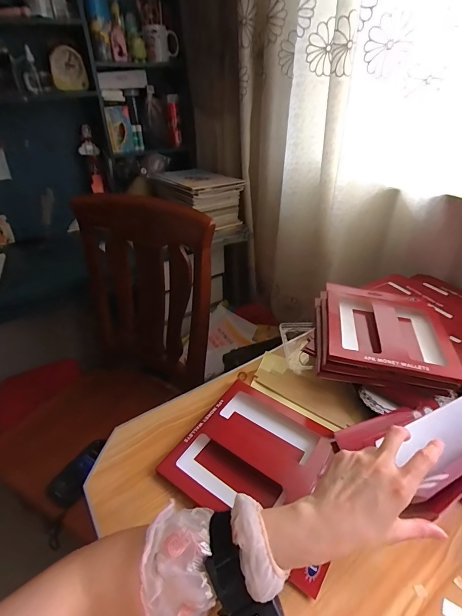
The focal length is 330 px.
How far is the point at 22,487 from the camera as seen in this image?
114.6 centimetres

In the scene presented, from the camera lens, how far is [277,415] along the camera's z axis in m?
0.549

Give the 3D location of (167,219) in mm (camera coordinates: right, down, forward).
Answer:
(-161, -223, 833)

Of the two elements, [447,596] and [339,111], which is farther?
[339,111]

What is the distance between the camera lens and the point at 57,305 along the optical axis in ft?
3.928

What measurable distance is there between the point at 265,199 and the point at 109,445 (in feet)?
3.178

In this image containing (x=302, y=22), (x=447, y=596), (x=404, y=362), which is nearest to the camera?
(x=447, y=596)

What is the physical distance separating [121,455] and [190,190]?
81.9cm

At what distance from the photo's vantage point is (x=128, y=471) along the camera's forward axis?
1.532 feet

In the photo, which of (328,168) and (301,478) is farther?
(328,168)

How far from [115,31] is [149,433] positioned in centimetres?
121.2

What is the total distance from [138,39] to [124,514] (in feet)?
4.270

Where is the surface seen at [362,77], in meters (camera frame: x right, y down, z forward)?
(0.285, -0.498, 0.714)

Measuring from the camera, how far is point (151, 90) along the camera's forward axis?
45.94 inches

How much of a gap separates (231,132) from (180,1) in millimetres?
382

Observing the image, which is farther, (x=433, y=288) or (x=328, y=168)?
(x=328, y=168)

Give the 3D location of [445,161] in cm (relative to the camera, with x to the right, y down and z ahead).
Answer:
(48.8, -33.2, 75.0)

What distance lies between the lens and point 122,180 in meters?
1.175

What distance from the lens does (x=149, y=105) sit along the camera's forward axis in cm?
117.4

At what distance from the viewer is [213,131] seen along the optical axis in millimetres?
1186

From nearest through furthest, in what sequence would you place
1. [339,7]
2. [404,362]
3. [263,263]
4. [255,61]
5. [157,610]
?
[157,610], [404,362], [339,7], [255,61], [263,263]

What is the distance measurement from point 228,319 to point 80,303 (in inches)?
23.34

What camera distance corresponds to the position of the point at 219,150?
1214 mm
